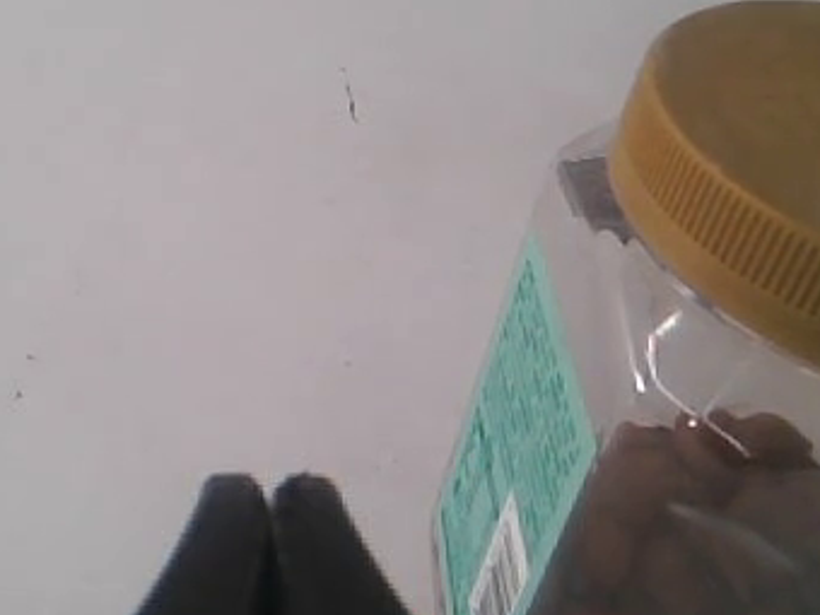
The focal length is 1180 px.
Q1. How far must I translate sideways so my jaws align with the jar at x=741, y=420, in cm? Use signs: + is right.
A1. 7.1

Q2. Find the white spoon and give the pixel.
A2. Can't see any white spoon

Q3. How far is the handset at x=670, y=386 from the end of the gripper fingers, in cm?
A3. Handset not visible

